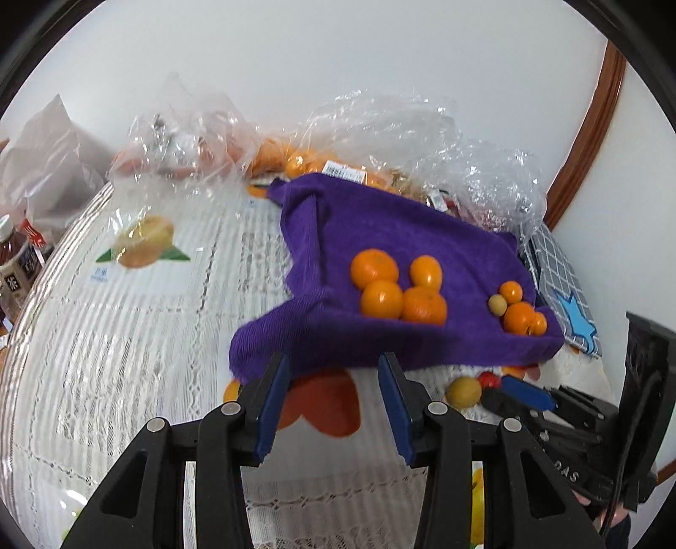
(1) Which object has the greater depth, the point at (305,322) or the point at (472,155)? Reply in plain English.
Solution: Between the point at (472,155) and the point at (305,322), the one that lies farther from the camera is the point at (472,155).
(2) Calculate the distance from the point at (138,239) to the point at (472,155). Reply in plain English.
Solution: The point at (138,239) and the point at (472,155) are 488 millimeters apart.
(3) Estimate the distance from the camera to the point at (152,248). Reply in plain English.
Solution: The distance from the camera to the point at (152,248) is 179 millimeters.
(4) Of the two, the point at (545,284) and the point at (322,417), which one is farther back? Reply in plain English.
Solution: Comparing how far the point at (545,284) and the point at (322,417) are from the camera, the farther is the point at (545,284).
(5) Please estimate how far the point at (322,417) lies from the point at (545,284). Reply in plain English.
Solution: Measured point to point, the point at (322,417) and the point at (545,284) are 447 millimeters apart.
